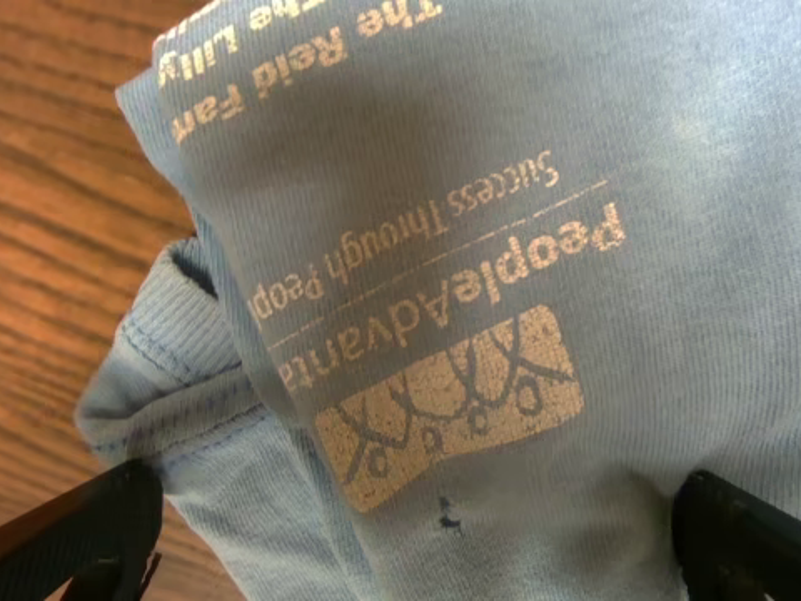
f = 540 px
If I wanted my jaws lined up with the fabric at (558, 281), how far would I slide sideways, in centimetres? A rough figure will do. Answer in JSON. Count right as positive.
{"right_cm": 2}
